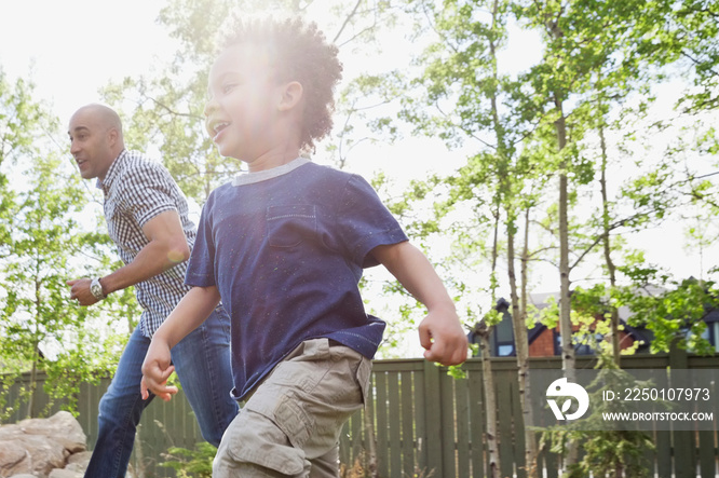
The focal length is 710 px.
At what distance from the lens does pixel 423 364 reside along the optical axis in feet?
29.0

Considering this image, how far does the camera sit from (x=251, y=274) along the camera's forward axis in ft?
5.77

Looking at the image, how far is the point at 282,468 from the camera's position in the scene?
1399mm

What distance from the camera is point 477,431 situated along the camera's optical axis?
8463 millimetres

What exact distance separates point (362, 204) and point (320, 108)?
18.9 inches

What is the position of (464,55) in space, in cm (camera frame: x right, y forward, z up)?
(108, 729, 188)

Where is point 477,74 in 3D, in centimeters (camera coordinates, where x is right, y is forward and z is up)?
(119, 714, 165)

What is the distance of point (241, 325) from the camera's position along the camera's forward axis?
1.78 meters

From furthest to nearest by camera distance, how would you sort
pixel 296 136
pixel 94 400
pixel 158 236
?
pixel 94 400 → pixel 158 236 → pixel 296 136

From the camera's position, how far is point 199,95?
9.43 m

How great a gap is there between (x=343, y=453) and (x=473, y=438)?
1616 millimetres

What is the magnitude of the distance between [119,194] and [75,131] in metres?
0.40

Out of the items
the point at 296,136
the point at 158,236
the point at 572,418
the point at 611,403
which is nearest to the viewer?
the point at 296,136

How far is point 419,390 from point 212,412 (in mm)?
6471

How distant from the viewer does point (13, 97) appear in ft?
32.7

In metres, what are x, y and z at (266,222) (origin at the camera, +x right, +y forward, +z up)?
(-0.23, 1.78, 0.04)

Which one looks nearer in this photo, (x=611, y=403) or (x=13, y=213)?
(x=611, y=403)

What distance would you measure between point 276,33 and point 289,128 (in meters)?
0.31

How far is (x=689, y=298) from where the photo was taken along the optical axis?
620cm

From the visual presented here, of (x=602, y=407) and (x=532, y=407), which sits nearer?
(x=602, y=407)

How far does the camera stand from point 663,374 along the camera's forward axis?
26.0 feet

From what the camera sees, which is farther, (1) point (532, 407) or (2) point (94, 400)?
(2) point (94, 400)

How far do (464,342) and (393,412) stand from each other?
24.8 ft
